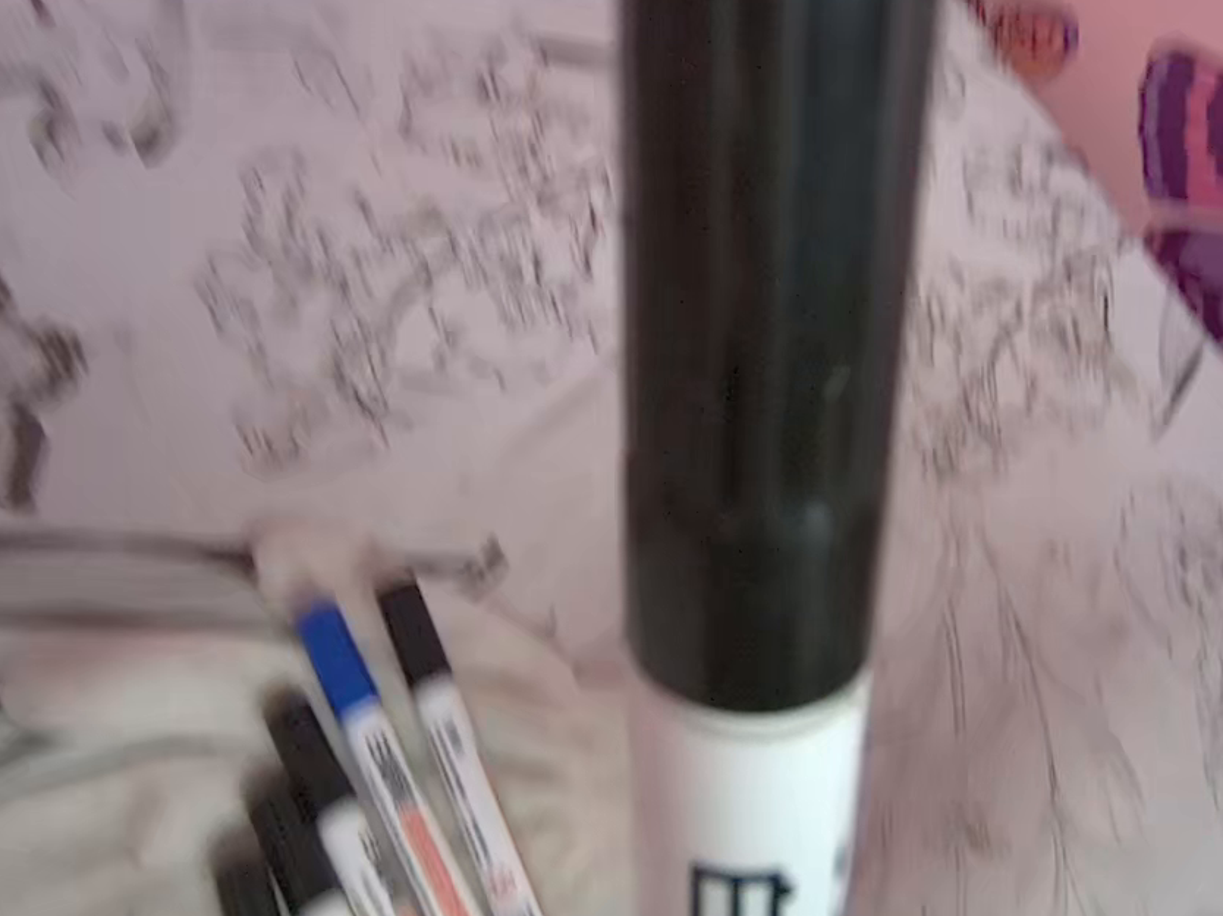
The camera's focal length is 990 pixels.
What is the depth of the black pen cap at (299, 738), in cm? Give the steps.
True span ≈ 3.3 cm
Edge pixels: (279, 697), (332, 805)
Span in the image = √((332 - 279)² + (805 - 697)²) = 120 px
Depth = focal length × true span / span in the image = 990 × 3.3 / 120 = 27.2 cm
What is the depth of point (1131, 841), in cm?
40.8
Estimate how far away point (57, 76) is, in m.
0.365
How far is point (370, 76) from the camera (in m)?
0.425
